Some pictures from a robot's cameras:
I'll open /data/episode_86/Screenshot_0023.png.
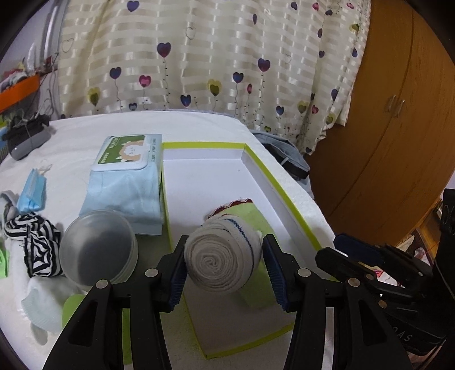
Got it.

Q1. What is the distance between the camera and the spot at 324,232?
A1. 0.238 metres

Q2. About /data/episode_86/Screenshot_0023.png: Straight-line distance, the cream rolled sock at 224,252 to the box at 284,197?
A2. 0.165 metres

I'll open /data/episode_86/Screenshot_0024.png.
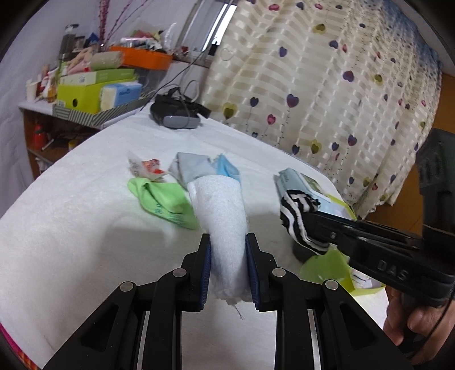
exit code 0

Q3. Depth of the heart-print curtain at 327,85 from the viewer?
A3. 0.575 metres

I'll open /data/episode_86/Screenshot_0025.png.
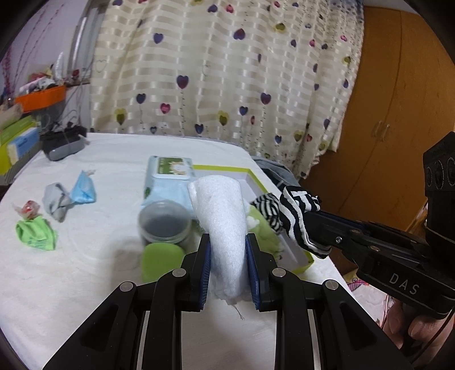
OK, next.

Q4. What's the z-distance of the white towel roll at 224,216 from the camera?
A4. 0.121 metres

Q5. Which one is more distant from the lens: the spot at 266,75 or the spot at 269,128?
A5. the spot at 269,128

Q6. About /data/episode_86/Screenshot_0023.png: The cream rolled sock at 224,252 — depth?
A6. 0.088 metres

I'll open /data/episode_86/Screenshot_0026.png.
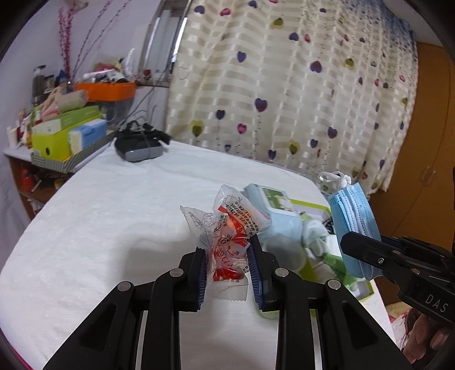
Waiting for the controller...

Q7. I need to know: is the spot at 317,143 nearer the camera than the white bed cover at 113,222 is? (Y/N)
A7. N

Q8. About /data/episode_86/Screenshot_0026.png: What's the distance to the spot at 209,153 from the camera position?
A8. 0.587 metres

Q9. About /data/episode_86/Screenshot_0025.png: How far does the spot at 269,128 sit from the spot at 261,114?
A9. 0.091 metres

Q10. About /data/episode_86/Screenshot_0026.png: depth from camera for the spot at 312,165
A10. 0.875 metres

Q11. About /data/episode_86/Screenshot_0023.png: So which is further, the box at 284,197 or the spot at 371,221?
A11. the spot at 371,221

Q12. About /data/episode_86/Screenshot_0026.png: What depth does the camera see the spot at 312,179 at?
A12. 0.948 metres

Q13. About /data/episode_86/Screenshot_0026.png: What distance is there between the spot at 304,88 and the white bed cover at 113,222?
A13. 0.849 metres

